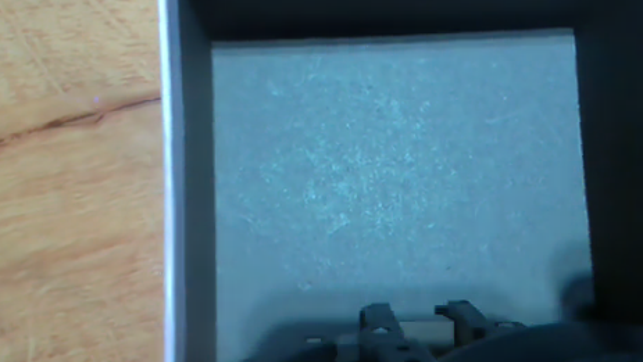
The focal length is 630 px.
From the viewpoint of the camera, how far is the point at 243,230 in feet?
0.739

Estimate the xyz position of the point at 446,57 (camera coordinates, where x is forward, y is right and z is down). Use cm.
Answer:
(22.9, 4.5, -4.5)

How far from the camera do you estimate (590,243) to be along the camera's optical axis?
0.721ft

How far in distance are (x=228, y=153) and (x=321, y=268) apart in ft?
0.175

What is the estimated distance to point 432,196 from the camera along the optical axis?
22.7 centimetres

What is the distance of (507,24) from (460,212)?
68 millimetres

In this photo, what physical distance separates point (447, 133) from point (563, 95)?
1.60 inches

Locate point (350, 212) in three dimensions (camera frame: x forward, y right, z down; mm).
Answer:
(227, 11, 12)

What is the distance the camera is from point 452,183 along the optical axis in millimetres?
227

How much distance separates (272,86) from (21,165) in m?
0.098

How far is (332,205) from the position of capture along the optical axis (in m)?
0.227

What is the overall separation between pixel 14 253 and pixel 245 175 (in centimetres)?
9.0

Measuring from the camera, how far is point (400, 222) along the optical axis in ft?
0.741

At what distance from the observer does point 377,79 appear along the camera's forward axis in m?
0.229

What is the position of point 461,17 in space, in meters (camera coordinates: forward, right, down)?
(0.218, 0.049, -0.057)

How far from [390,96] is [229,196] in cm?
6.9

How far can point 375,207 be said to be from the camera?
22.7 cm

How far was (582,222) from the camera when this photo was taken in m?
0.221
